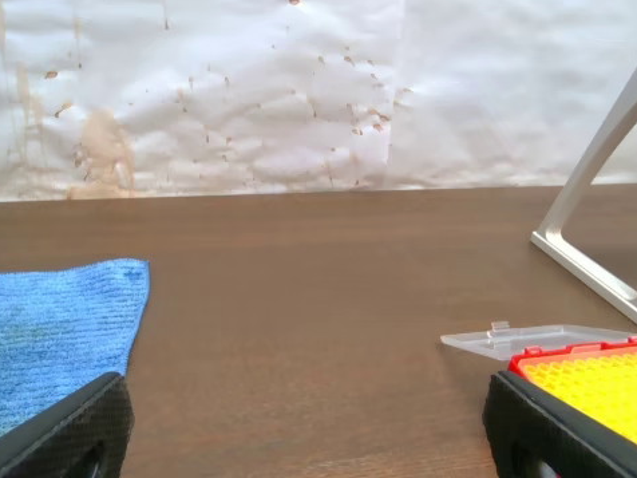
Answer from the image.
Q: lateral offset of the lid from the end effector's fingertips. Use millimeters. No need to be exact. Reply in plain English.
Relative to the jaws, the side-to-side position of the lid is 157mm right.
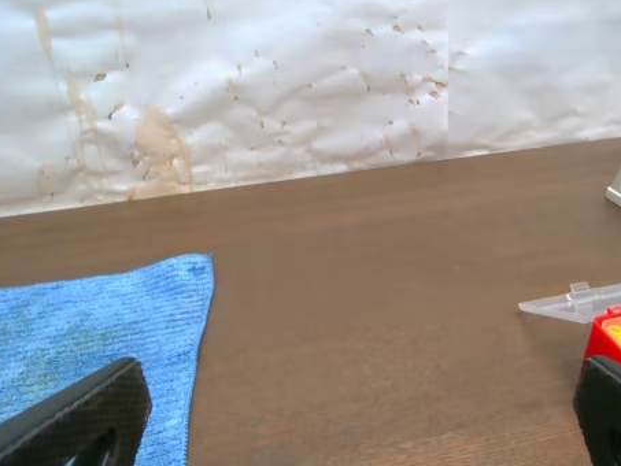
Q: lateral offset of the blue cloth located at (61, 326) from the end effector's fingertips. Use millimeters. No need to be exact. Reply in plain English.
Relative to the jaws, the side-to-side position of the blue cloth is 257mm left.
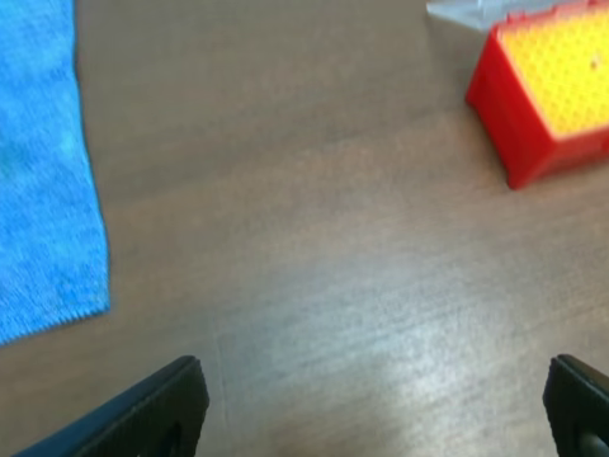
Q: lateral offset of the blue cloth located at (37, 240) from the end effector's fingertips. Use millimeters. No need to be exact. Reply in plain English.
Relative to the jaws, the side-to-side position of the blue cloth is 200mm left.
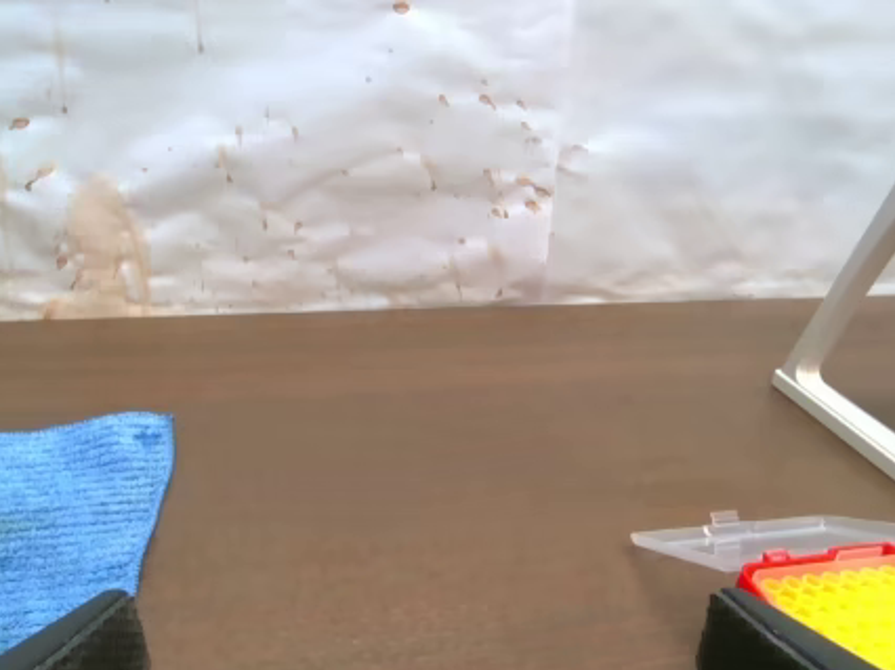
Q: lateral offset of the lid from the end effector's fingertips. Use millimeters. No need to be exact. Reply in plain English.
Relative to the jaws, the side-to-side position of the lid is 157mm right.
